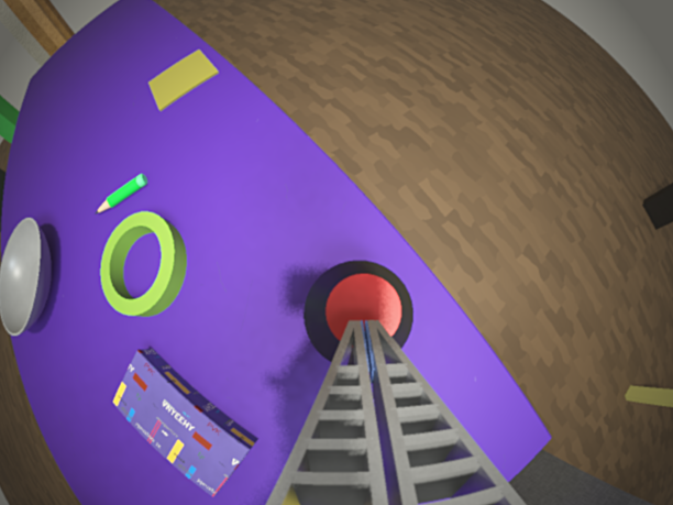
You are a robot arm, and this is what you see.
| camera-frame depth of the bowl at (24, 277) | 9.6 in |
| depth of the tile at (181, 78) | 12.6 in |
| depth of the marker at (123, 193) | 10.3 in |
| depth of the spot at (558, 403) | 34.2 in |
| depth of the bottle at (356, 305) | 4.3 in |
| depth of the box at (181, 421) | 7.3 in |
